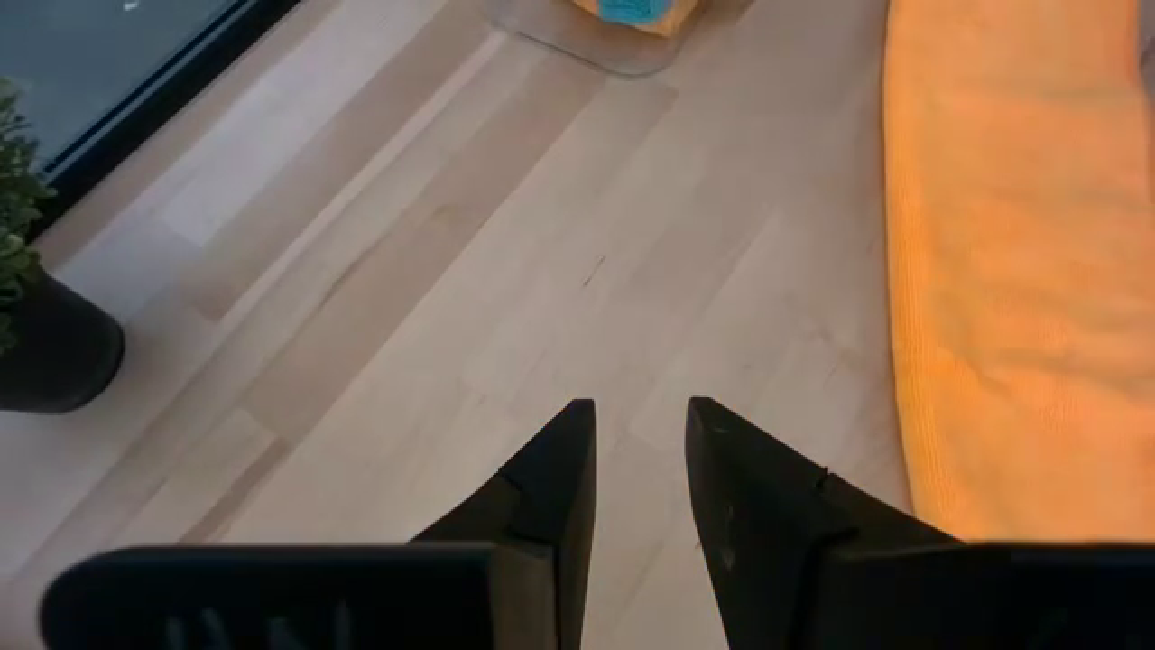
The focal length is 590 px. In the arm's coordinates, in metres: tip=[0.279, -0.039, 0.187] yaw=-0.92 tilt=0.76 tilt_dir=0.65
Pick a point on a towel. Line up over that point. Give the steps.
Towel: pixel (1020, 271)
Spot straight below the gripper: (607, 530)
Offset right in the picture ≈ 0.234 m
Offset up in the picture ≈ 0.134 m
Picture right, in the arm's axes = (cos(yaw), sin(yaw)) = (cos(-0.92), sin(-0.92)) = (0.606, -0.796)
Picture up, in the arm's axes = (-sin(yaw), cos(yaw)) = (0.796, 0.606)
Move = offset right · picture right + offset up · picture up = 0.234 · (0.606, -0.796) + 0.134 · (0.796, 0.606) = (0.248, -0.105) m
Goal = tip + move = (0.279, -0.039) + (0.248, -0.105) = (0.527, -0.144) m
Length of the move = √(0.248² + (-0.105)²) = 0.269 m
Lined up to begin with (within 0.02 m)? 0.269 ≥ 0.02, so no
